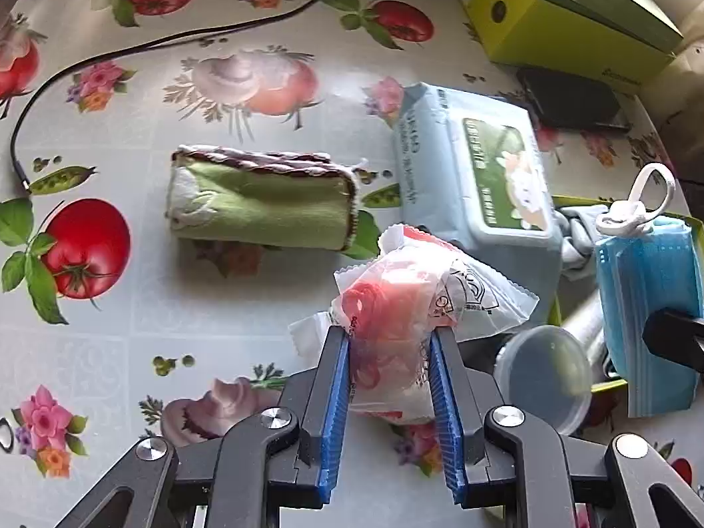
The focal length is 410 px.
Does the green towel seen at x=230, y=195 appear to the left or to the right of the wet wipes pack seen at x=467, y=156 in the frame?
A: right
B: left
B
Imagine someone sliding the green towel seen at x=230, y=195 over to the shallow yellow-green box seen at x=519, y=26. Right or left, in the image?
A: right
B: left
A
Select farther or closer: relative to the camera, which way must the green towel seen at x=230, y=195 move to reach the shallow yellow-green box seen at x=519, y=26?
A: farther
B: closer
A
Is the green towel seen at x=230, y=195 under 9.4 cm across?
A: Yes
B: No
A
